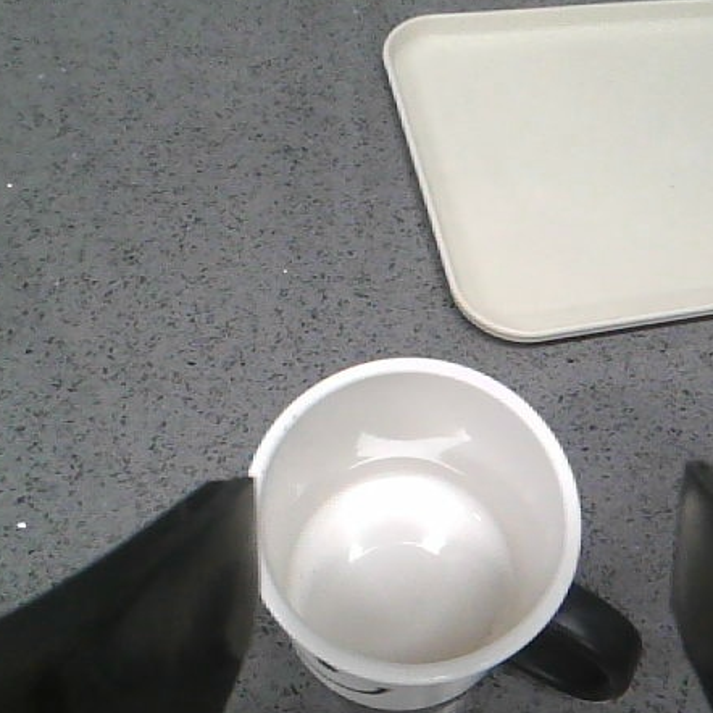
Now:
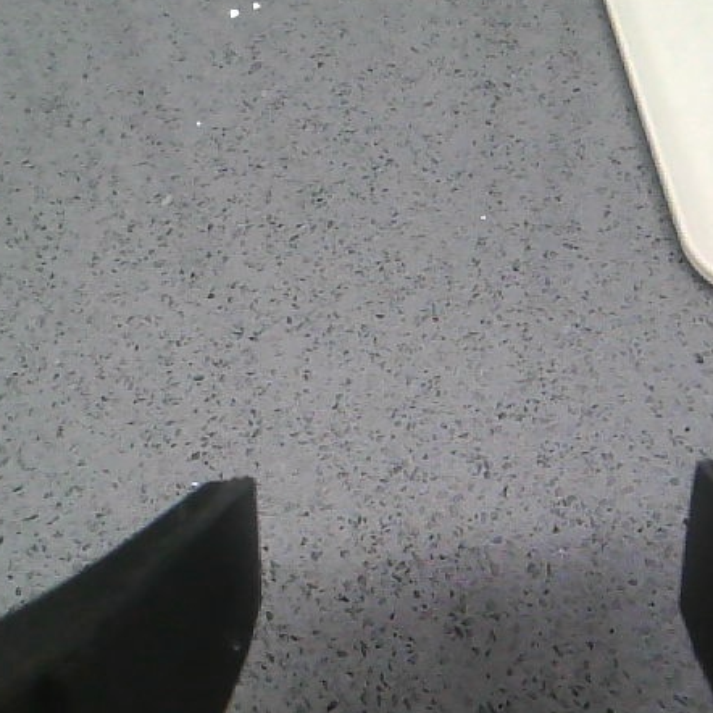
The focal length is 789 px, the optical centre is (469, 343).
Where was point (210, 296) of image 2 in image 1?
[28, 351]
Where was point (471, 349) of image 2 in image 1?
[275, 389]
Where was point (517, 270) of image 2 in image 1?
[315, 317]
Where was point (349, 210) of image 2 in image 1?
[159, 266]
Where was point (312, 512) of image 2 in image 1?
hidden
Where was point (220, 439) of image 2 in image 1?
[43, 483]
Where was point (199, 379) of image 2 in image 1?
[21, 430]
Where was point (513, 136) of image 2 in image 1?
[311, 196]
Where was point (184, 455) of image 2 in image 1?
[10, 500]
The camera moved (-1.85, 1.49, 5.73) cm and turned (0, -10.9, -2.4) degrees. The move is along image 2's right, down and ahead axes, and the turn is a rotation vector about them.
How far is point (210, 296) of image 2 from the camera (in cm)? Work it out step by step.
Same point in image 1: (28, 351)
Lens distortion: small
Corrected for the turn = (28, 351) rotated by (0, 10.9, 2.4) degrees = (208, 336)
Shift in y = 336 - 296 = 40 px
Pixels from centre = 336 - 343 = -7 px
Depth = (focal length · move down - pixels from centre · move ahead) / shift = (789 · 1.49 - (-7) · 5.73) / 40 = (1175.61 - (-40.11)) / 40 = 1215.72 / 40 = 30.4 cm
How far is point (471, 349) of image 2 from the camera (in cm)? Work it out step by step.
Same point in image 1: (275, 389)
Lens distortion: small
Corrected for the turn = (275, 389) rotated by (0, 10.9, 2.4) degrees = (427, 383)
Shift in x = 427 - 471 = -44 px
Pixels from centre = 427 - 469 = -42 px
Depth = (focal length · move right - pixels from centre · move ahead) / shift = (789 · (-1.85) - (-42) · 5.73) / (-44) = (-1459.65 - (-240.66)) / (-44) = -1218.99 / (-44) = 27.7 cm
